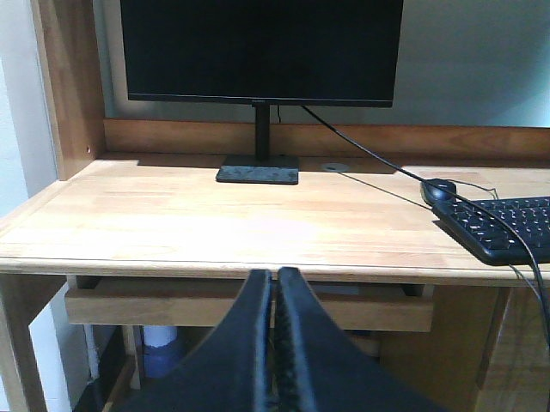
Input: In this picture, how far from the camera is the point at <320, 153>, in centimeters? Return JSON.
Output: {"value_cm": 103.2}
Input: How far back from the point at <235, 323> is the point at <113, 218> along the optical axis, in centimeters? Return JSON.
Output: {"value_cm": 60.2}
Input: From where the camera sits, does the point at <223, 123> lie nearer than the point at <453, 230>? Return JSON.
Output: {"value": false}
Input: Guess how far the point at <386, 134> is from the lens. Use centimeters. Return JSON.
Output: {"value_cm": 102.3}
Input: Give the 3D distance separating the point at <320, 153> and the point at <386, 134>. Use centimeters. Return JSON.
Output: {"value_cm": 16.3}
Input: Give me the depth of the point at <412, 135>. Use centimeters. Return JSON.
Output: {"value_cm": 102.4}
